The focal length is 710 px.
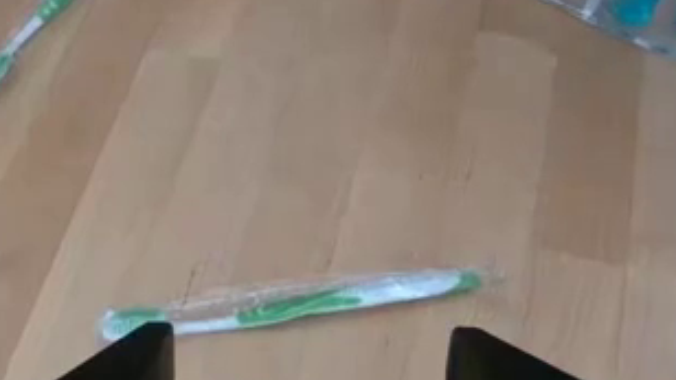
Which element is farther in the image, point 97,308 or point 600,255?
point 600,255

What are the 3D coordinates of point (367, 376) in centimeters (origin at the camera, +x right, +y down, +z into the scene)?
(1.3, 8.9, 33.8)

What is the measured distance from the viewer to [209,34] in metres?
0.431

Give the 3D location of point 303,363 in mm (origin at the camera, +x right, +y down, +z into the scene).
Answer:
(-17, 83, 338)

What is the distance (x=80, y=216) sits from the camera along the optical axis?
36.8 cm

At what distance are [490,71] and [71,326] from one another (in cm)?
27.1

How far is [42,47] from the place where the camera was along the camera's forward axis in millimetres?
421

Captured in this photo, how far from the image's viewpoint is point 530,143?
40.4 cm

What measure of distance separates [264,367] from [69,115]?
0.187 m

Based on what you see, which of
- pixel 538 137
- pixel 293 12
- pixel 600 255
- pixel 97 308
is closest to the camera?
pixel 97 308

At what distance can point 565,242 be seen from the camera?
0.376 m

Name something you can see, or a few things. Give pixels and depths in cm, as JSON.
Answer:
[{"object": "green toothbrush", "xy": [290, 297], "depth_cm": 35.1}]

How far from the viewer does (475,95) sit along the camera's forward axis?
0.417 m

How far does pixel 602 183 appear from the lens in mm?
394

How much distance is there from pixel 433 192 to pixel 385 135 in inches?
1.68

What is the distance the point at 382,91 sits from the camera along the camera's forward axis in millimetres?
416

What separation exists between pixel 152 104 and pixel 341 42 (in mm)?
117

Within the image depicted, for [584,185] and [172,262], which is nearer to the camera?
[172,262]
